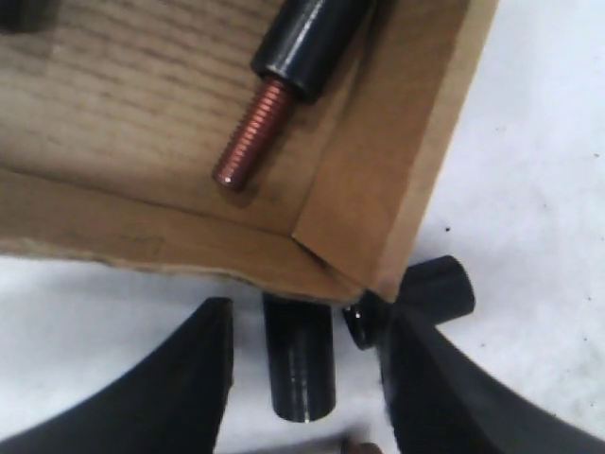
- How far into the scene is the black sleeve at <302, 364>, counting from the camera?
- 11.9 centimetres or so.
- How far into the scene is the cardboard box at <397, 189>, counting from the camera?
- 9.1 centimetres or so.
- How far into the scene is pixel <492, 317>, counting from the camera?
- 15.1 centimetres or so.
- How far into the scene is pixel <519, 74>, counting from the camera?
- 13.7 centimetres or so.
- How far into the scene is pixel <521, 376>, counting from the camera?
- 15.9 centimetres or so.
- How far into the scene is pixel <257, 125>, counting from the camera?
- 10.8 centimetres or so.
